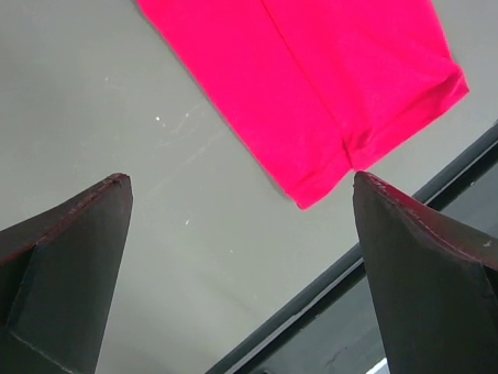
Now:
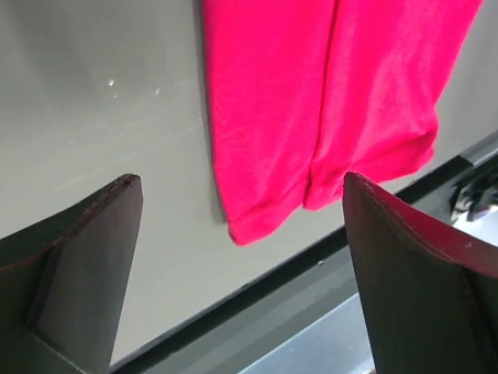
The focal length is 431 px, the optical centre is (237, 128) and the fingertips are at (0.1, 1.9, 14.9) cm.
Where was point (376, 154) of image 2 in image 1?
[400, 111]
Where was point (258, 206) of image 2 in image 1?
[307, 177]
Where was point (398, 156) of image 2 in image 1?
[422, 107]
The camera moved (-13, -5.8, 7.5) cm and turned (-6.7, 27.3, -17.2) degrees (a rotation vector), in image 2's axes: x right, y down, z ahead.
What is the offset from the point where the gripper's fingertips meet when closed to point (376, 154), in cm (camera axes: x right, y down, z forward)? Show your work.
In image 1: (400, 111)
Lens distortion: small
Without the rotation = (400, 111) rotated by (6.7, -27.3, 17.2) degrees = (196, 79)
Shift in x = 196 − 376 = -180 px
Pixels from centre = 196 − 237 = -41 px
Depth = (focal length × move right − pixels from centre × move ahead) ÷ shift = (431 × (-13) − (-41) × 7.5) ÷ (-180) = (-5603 − (-307.5)) ÷ (-180) = -5295.5 ÷ (-180) = 29.4 cm
Right of the camera = (x − centre x) × depth ÷ focal length = (376 − 237) × 29.4 ÷ 431 = 9.5 cm
Down from the camera = (y − centre y) × depth ÷ focal length = (154 − 128) × 29.4 ÷ 431 = 1.8 cm
From the fingertips = (right, down, depth) − fingertips = (9.5, 1.8, 29.4) − (0.1, 1.9, 14.9) = (9.4, -0.1, 14.5) cm
Between the fingers? no
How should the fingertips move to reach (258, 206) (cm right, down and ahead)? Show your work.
In image 1: (307, 177)
Lens distortion: small
Without the rotation = (307, 177) rotated by (6.7, -27.3, 17.2) degrees = (89, 114)
Shift in x = 89 − 258 = -169 px
Pixels from centre = 89 − 237 = -148 px
Depth = (focal length × move right − pixels from centre × move ahead) ÷ shift = (431 × (-13) − (-148) × 7.5) ÷ (-169) = (-5603 − (-1110)) ÷ (-169) = -4493 ÷ (-169) = 26.6 cm
Right of the camera = (x − centre x) × depth ÷ focal length = (258 − 237) × 26.6 ÷ 431 = 1.3 cm
Down from the camera = (y − centre y) × depth ÷ focal length = (206 − 128) × 26.6 ÷ 431 = 4.8 cm
From the fingertips = (right, down, depth) − fingertips = (1.3, 4.8, 26.6) − (0.1, 1.9, 14.9) = (1.2, 2.9, 11.7) cm
Between the fingers? no
